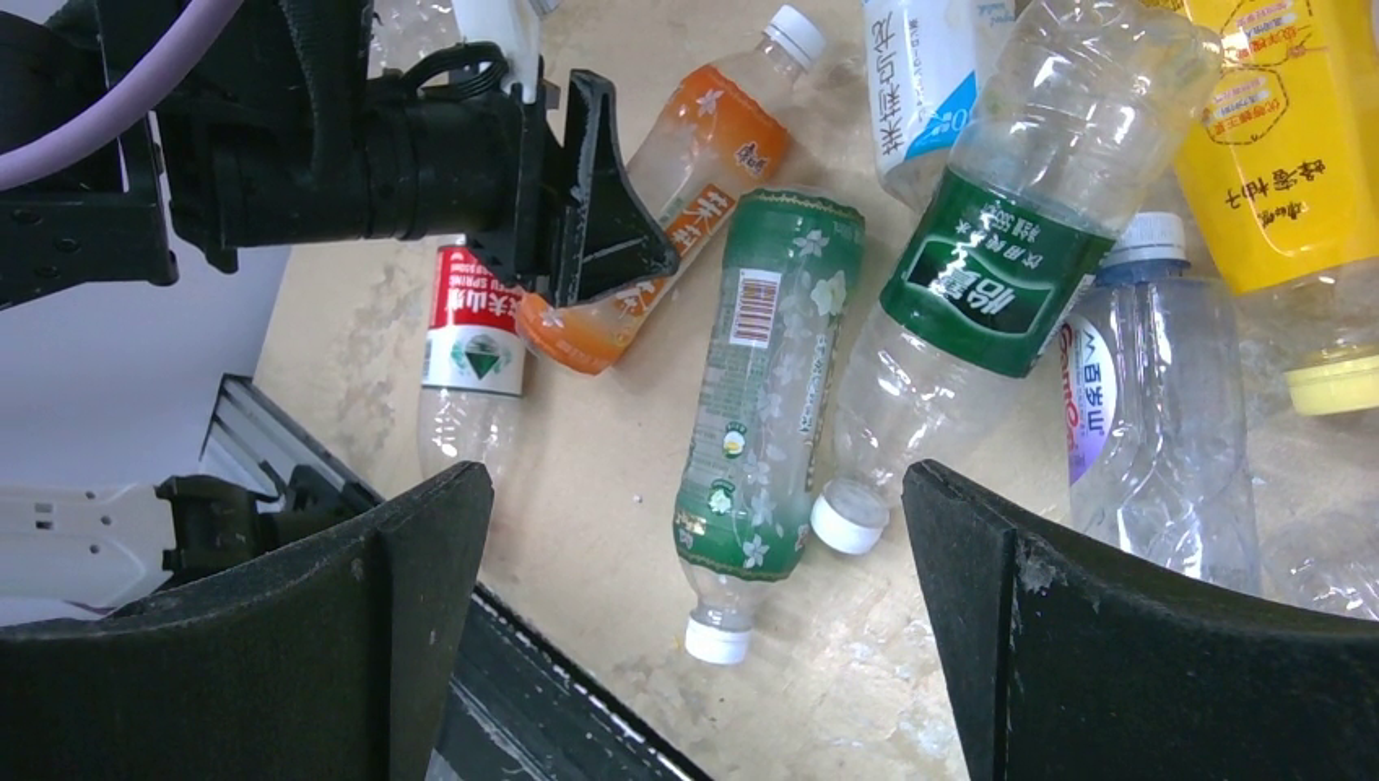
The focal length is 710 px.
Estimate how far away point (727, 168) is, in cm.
34.0
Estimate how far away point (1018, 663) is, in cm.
9.7
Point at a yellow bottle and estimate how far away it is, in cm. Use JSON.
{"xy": [1280, 150], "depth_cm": 21.8}
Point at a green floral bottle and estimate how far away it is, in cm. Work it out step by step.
Location: (797, 235)
Edge pixels: (714, 663), (804, 191)
Size in the image = √((804 − 714)² + (663 − 191)²) = 481 px
Physical size ≈ 21.7 cm
Distance = focal length × physical size ÷ size in the image = 710 × 21.7 ÷ 481 = 32.0 cm
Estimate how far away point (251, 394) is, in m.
0.702
